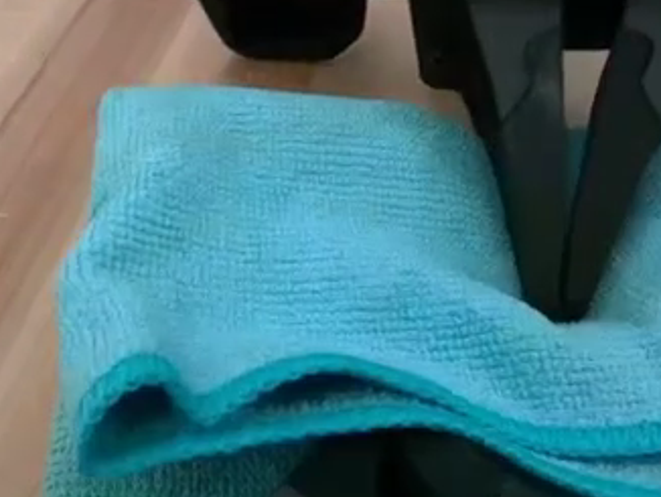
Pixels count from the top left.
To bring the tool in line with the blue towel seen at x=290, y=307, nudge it left.
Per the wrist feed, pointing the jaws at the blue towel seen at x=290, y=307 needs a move up.
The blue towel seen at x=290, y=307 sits 10.3 centimeters from the camera.
